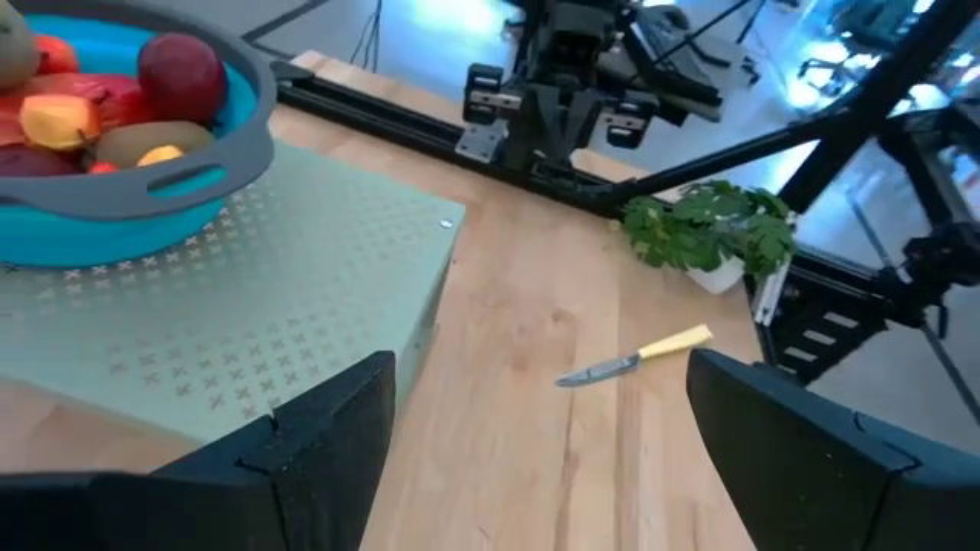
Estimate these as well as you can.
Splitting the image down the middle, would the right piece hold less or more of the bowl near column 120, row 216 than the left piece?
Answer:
less
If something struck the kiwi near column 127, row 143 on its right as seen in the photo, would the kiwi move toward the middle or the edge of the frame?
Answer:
the edge
